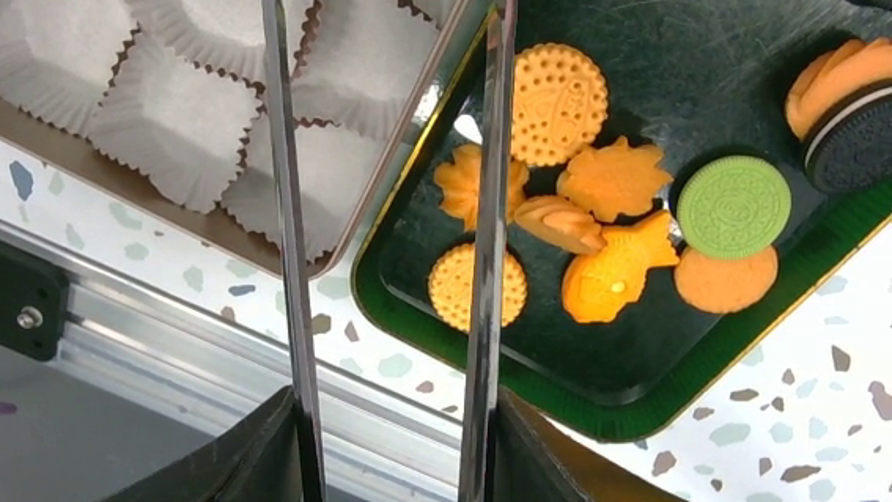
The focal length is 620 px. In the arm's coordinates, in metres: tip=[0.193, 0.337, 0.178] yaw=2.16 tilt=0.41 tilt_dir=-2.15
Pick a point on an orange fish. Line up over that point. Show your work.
Orange fish: at (606, 280)
Going straight down, the gripper lands at: (455, 204)
Offset right in the image ≈ 0.071 m
Offset up in the image ≈ -0.031 m
Image right, in the arm's axes = (cos(yaw), sin(yaw)) = (cos(2.16), sin(2.16)) = (-0.556, 0.831)
Image up, in the arm's axes = (-sin(yaw), cos(yaw)) = (-0.831, -0.556)
Move = offset right × image right + offset up × image up = 0.071 × (-0.556, 0.831) + (-0.031) × (-0.831, -0.556) = (-0.014, 0.076) m
Goal = tip + move = (0.193, 0.337) + (-0.014, 0.076) = (0.179, 0.413) m
Length of the move = √((-0.014)² + 0.076²) = 0.077 m
Lined up before moving (within 0.02 m)? 0.077 ≥ 0.02, so no
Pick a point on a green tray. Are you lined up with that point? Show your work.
Green tray: at (700, 96)
Going straight down, the gripper lands at: (455, 204)
Offset right in the image ≈ 0.099 m
Offset up in the image ≈ 0.048 m
Image right, in the arm's axes = (cos(yaw), sin(yaw)) = (cos(2.16), sin(2.16)) = (-0.556, 0.831)
Image up, in the arm's axes = (-sin(yaw), cos(yaw)) = (-0.831, -0.556)
Move = offset right × image right + offset up × image up = 0.099 × (-0.556, 0.831) + 0.048 × (-0.831, -0.556) = (-0.095, 0.056) m
Goal = tip + move = (0.193, 0.337) + (-0.095, 0.056) = (0.098, 0.393) m
Length of the move = √((-0.095)² + 0.056²) = 0.110 m
Lined up (within 0.02 m)? 0.110 ≥ 0.02, so no
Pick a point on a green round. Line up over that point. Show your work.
Green round: at (732, 214)
Going straight down, the gripper lands at: (455, 204)
Offset right in the image ≈ 0.118 m
Offset up in the image ≈ 0.003 m
Image right, in the arm's axes = (cos(yaw), sin(yaw)) = (cos(2.16), sin(2.16)) = (-0.556, 0.831)
Image up, in the arm's axes = (-sin(yaw), cos(yaw)) = (-0.831, -0.556)
Move = offset right × image right + offset up × image up = 0.118 × (-0.556, 0.831) + 0.003 × (-0.831, -0.556) = (-0.068, 0.096) m
Goal = tip + move = (0.193, 0.337) + (-0.068, 0.096) = (0.125, 0.433) m
Length of the move = √((-0.068)² + 0.096²) = 0.118 m
Lined up before moving (within 0.02 m)? 0.118 ≥ 0.02, so no
